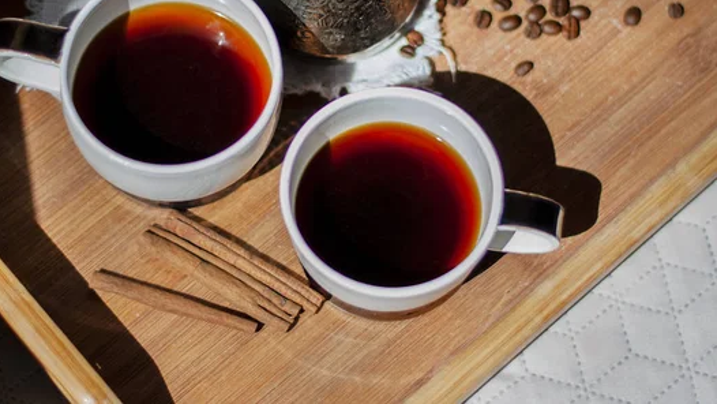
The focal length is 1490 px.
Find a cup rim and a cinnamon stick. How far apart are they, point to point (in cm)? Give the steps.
Cup rim: pixel (202, 161), depth ≈ 57.4 cm
Cinnamon stick: pixel (169, 300), depth ≈ 62.4 cm
Offset across the image ≈ 6.2 cm
Depth offset = 62.4 - 57.4 = 5.0 cm
Straight-line distance = √(offset across the image² + depth offset²) = √(6.2² + 5.0²) = 8.0 cm
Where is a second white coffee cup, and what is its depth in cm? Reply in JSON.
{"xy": [479, 159], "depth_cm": 59.3}
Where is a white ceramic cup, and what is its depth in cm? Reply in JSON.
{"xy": [66, 53], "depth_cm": 58.6}
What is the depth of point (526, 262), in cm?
63.5
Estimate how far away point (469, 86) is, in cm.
65.6
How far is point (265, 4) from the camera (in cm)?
61.7
